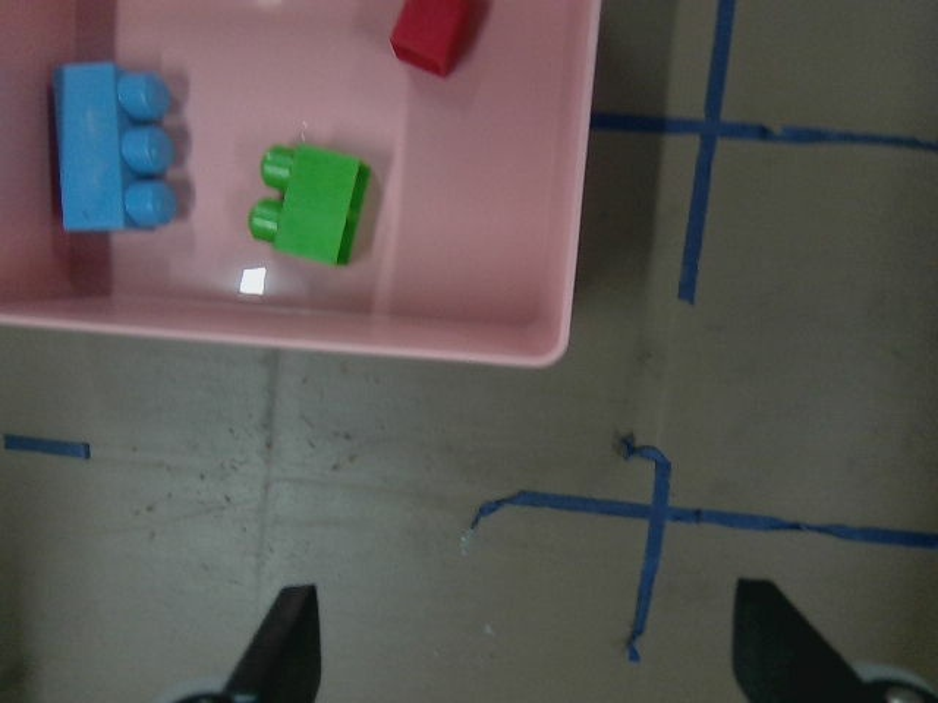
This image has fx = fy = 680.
Looking at this frame, should the TCP go left to align with the blue block at <115, 154>? True or false?
True
Tell me how far into the scene the red block at <428, 35> sits, measured from the camera.
377mm
Give the up/down error between the gripper's forward axis and the blue block at <115, 154>, measured in the wrist camera view.
Up by 145mm
how do i move the hand so it points straight at the red block at <428, 35>, left/right and up/down
Left by 37mm, then up by 207mm
How far ahead, along the approach direction, is the blue block at <115, 154> from the gripper fingers?
247mm
